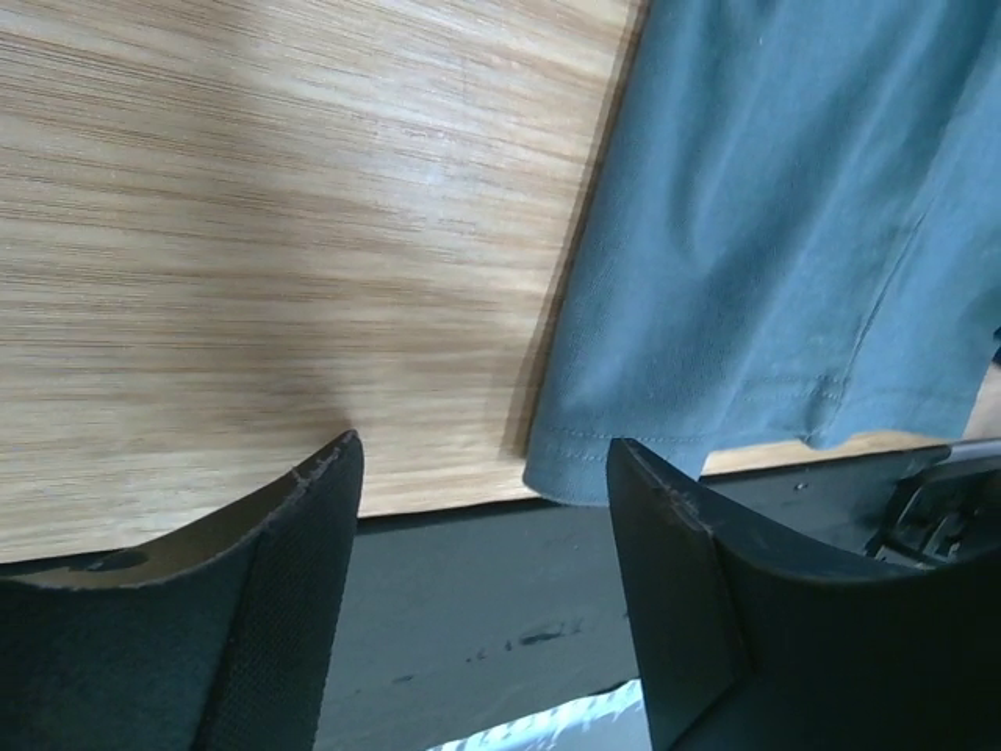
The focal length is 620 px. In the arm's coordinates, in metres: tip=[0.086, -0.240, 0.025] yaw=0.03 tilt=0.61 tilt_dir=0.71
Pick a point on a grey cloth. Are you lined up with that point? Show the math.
Grey cloth: pixel (787, 273)
Where the gripper would land if lowered vertically: (457, 420)
Error right in the picture ≈ 0.095 m
Error up in the picture ≈ 0.031 m
Picture right, in the arm's axes = (cos(yaw), sin(yaw)) = (cos(0.03), sin(0.03)) = (1.000, 0.030)
Picture up, in the arm's axes = (-sin(yaw), cos(yaw)) = (-0.030, 1.000)
Move = error right · picture right + error up · picture up = 0.095 · (1.000, 0.030) + 0.031 · (-0.030, 1.000) = (0.094, 0.034) m
New position = tip + move = (0.086, -0.240) + (0.094, 0.034) = (0.180, -0.206) m
Length of the move = √(0.094² + 0.034²) = 0.100 m
Lined up (within 0.02 m)? 0.100 ≥ 0.02, so no
